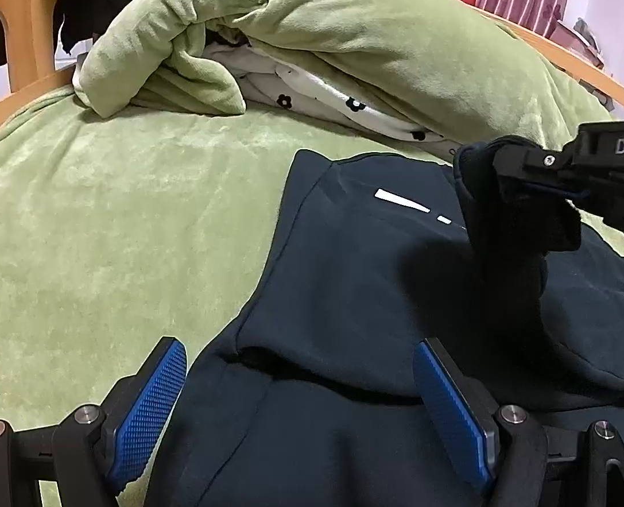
### Which lies at the greater depth: the point at 555,167 or the point at 413,276?
The point at 413,276.

### the depth at the point at 521,10?
157.0 centimeters.

### How far do you reckon the point at 521,10 is from the point at 306,38?
220.4 centimeters.

### Could you check if the point at 306,38 is closer to the camera than 90 centimeters? Yes or no?
Yes.

### Not the pixel distance, the real one: how far is the point at 449,115 from the point at 211,492?
47.9 centimeters.

### Tell me how far into the scene the point at 156,14 sits, measured from the camera.
34.5 centimeters.

### From where the camera sits, does the point at 211,492 lie nearer than the point at 449,115? Yes or no?
Yes.

### How far would I have to move to get from the point at 156,14 to the point at 555,167 in a straight line?
46.4 centimeters.

